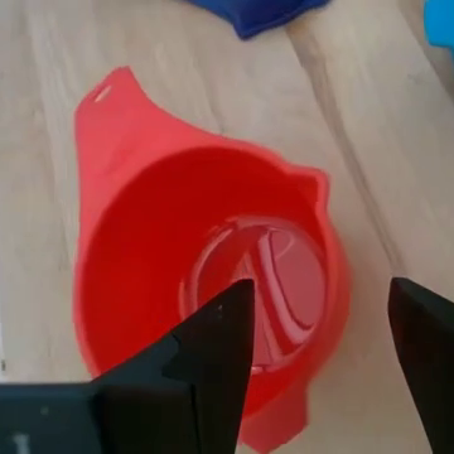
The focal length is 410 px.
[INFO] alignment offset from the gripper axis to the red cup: left by 4 centimeters, up by 1 centimeter
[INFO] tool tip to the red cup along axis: 5 centimeters
